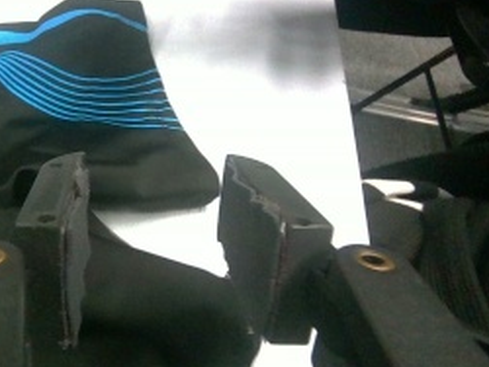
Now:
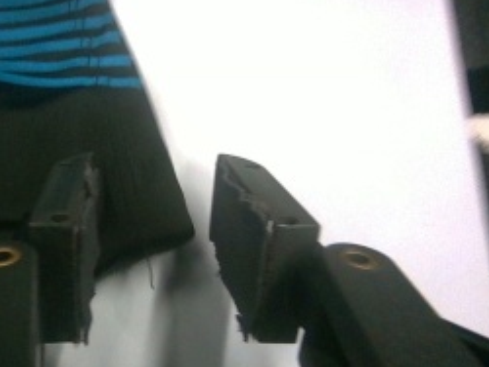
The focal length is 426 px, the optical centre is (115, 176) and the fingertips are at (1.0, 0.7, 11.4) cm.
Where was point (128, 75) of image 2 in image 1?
[178, 126]
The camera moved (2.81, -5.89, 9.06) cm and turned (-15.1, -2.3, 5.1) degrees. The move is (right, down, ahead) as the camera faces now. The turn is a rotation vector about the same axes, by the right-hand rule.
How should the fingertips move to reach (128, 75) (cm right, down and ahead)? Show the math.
Same point in image 1: (178, 126)
Lens distortion: small
Without the rotation = (178, 126) rotated by (15.1, 2.3, -5.1) degrees = (190, -2)
Parallax in y = -2 − 75 = -77 px
Pixels from centre = -2 − 176 = -178 px
Depth = (focal length × move down − pixels from centre × move ahead) ÷ parallax = (426 × (-5.89) − (-178) × 9.06) ÷ (-77) = (-2509.14 − (-1612.68)) ÷ (-77) = -896.46 ÷ (-77) = 11.6 cm
Right of the camera = (x − centre x) × depth ÷ focal length = (128 − 115) × 11.6 ÷ 426 = 0.4 cm
Down from the camera = (y − centre y) × depth ÷ focal length = (75 − 176) × 11.6 ÷ 426 = -2.8 cm
Offset = (right, down, depth) − fingertips = (0.4, -2.8, 11.6) − (1.0, 0.7, 11.4) = (-0.6, -3.5, 0.2) cm
Between the fingers? no
